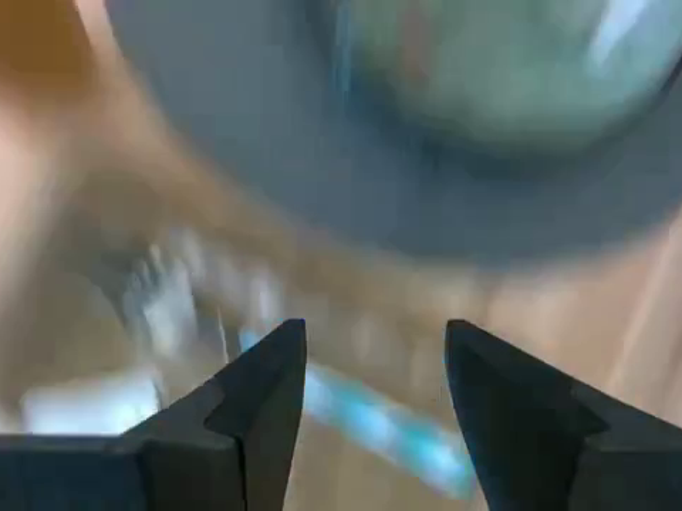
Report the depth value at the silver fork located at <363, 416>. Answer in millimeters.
218 millimeters.
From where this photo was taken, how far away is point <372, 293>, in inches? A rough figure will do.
9 inches.
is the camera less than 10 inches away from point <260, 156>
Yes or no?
Yes.
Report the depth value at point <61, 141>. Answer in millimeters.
208 millimeters.
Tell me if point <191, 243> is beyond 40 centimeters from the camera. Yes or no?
No.
